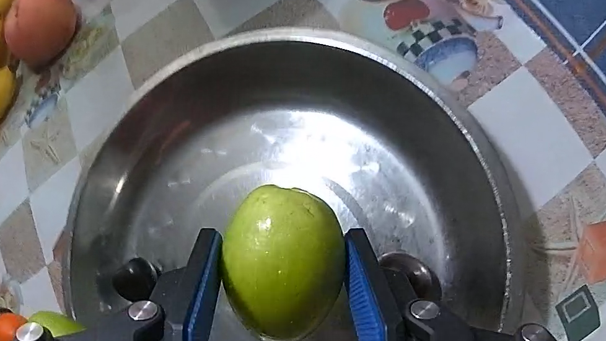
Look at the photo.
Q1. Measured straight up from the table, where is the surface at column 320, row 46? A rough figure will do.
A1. 3cm

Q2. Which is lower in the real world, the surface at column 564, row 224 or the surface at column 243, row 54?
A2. the surface at column 564, row 224

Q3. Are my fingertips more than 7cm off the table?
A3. no

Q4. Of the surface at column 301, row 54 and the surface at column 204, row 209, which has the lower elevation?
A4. the surface at column 204, row 209

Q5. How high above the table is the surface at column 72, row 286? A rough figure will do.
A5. 3cm

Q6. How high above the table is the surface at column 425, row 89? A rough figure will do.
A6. 3cm

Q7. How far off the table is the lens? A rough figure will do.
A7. 18cm

